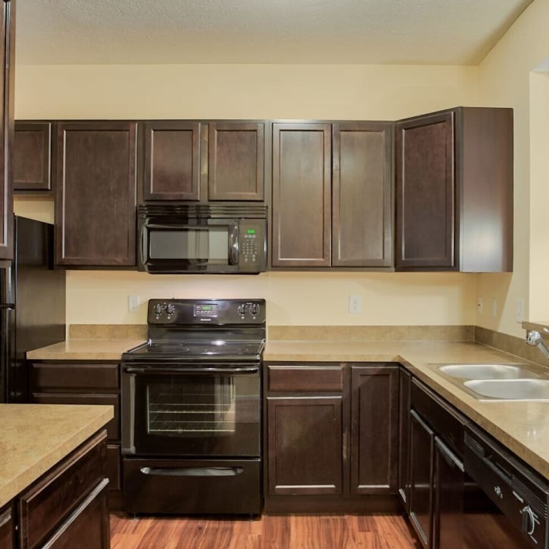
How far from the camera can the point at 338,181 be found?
283cm

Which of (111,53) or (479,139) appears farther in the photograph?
(111,53)

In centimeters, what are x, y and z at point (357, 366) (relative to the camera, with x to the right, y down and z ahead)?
(45, 50, 261)

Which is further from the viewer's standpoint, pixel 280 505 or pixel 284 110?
pixel 284 110

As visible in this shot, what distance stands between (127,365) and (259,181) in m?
1.26

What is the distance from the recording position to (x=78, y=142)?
287 centimetres

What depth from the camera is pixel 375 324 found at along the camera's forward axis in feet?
10.2

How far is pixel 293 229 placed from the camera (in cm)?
284

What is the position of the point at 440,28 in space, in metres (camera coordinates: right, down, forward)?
(0.89, -1.32, 2.64)

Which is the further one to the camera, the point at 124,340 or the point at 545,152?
the point at 124,340

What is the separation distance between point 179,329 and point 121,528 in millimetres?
1135

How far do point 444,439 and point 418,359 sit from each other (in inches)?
24.5

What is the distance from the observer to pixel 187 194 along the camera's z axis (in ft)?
9.32

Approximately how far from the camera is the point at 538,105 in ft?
7.81

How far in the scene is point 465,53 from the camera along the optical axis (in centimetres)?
293

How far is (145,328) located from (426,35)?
2.39 meters

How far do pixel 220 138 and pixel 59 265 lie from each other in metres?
1.19

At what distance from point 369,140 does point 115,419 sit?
6.90 feet

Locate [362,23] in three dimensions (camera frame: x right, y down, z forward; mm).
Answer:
(463, -1317, 2590)

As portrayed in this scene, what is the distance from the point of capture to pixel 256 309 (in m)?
3.06

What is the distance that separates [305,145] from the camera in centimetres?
284
